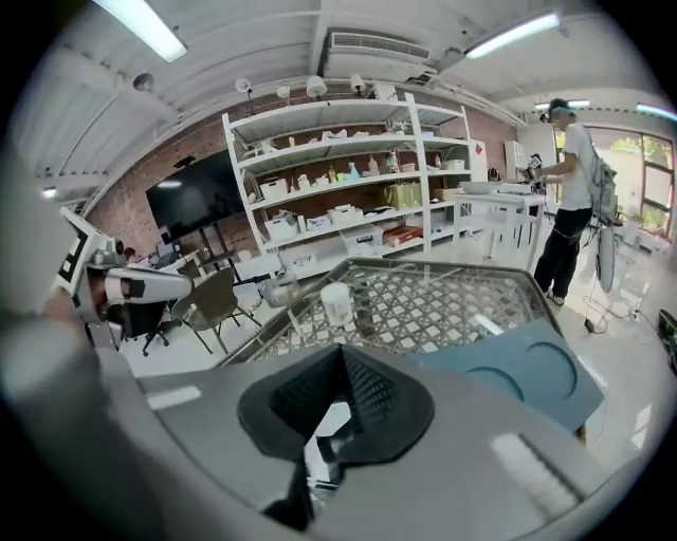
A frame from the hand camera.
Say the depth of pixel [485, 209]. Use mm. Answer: Around 1860 millimetres
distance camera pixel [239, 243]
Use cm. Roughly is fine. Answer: Around 203 centimetres
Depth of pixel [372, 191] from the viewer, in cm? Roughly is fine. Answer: Around 211 centimetres
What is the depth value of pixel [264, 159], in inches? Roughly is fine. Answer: Around 48 inches
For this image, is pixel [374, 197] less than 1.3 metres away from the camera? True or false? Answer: False
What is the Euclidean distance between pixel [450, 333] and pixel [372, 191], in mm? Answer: Around 2214 millimetres
